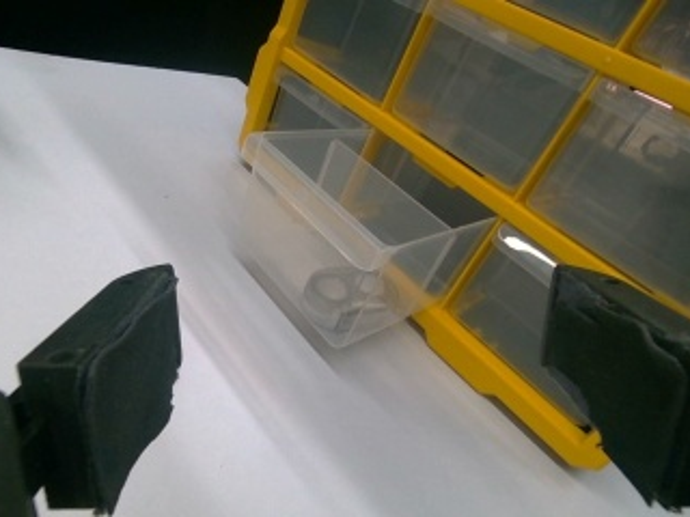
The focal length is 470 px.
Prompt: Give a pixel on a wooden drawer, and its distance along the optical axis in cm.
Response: I can't find the wooden drawer in this picture.

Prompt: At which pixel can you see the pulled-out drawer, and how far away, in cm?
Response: column 352, row 231, 24 cm

